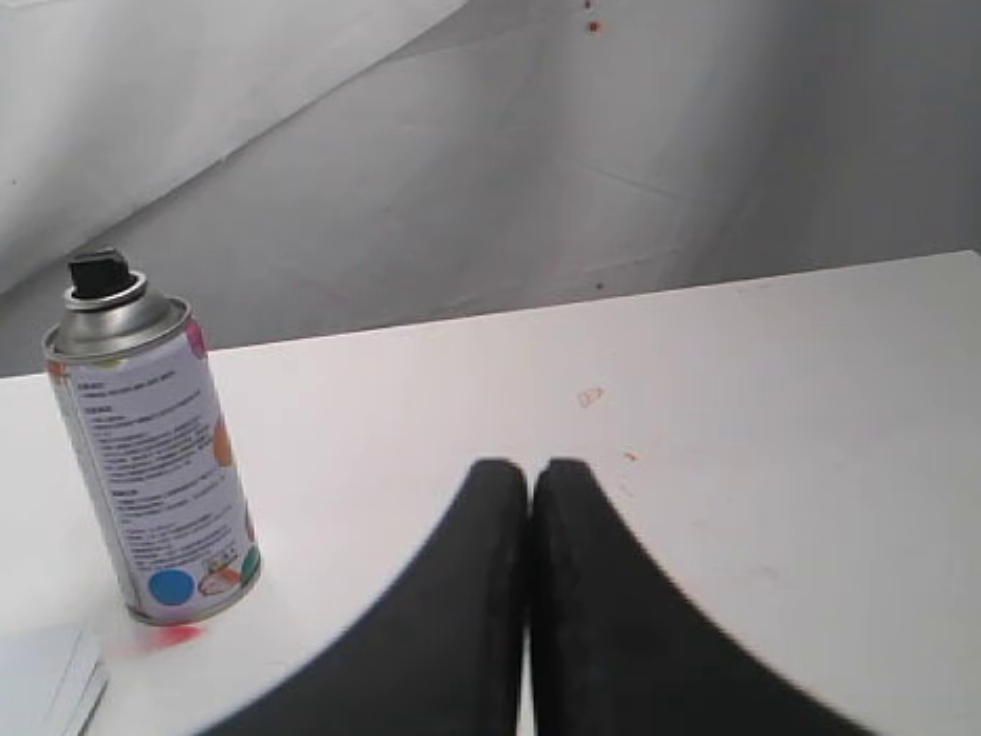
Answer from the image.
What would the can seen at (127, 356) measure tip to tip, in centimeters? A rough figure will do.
16
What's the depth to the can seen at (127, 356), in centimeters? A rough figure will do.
40
